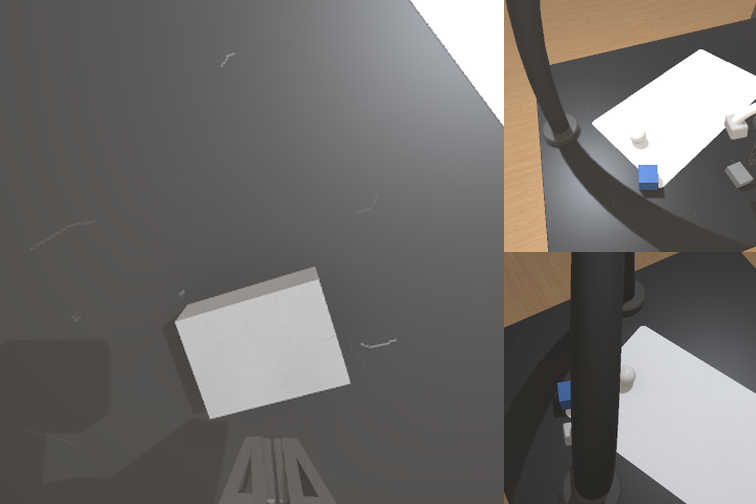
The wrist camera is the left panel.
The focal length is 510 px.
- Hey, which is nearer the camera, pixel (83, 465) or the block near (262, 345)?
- The closer one is the block near (262, 345).
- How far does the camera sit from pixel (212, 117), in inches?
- The depth is 6.1 inches.
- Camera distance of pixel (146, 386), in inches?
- The camera is 6.7 inches from pixel (146, 386).
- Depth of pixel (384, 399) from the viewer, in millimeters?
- The camera is 164 millimeters from pixel (384, 399).
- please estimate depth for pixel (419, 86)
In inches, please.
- It's about 5.9 inches away.
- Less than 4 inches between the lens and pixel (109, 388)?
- No
